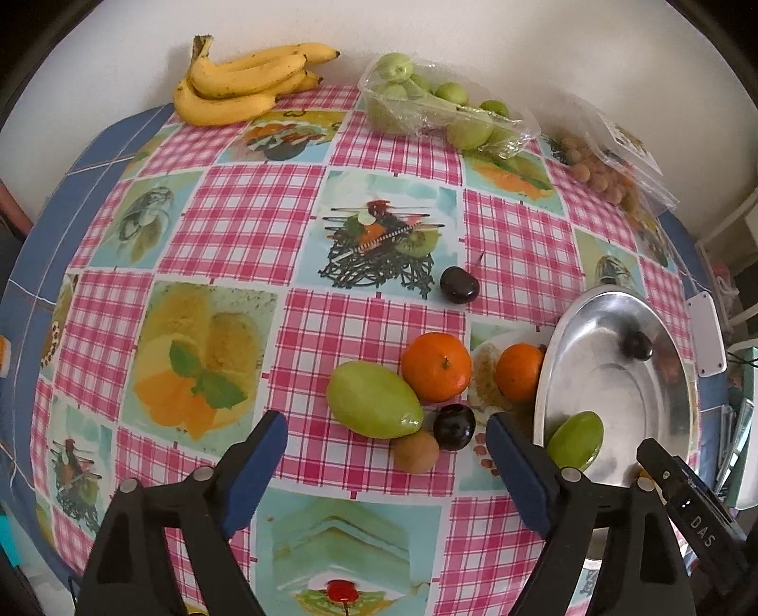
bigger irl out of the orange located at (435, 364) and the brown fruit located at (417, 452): the orange
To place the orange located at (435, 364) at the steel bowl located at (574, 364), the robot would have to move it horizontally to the right in the image.
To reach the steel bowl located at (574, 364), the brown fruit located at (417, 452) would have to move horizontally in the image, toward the right.
